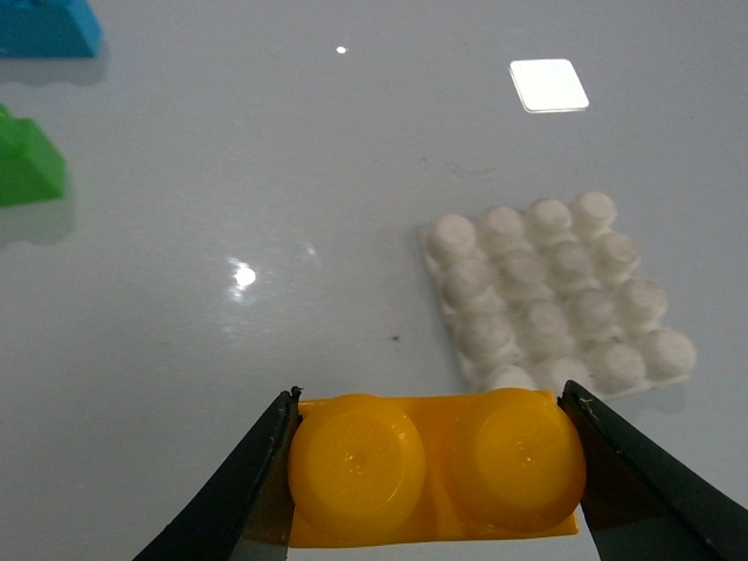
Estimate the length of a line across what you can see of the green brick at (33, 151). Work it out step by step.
Actual span ≈ 5.0 cm
Edges: (33, 120), (33, 202)
Apparent span = 202 - 120 = 82 px
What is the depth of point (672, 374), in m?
0.25
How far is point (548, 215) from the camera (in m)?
0.29
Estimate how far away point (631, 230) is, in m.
0.32
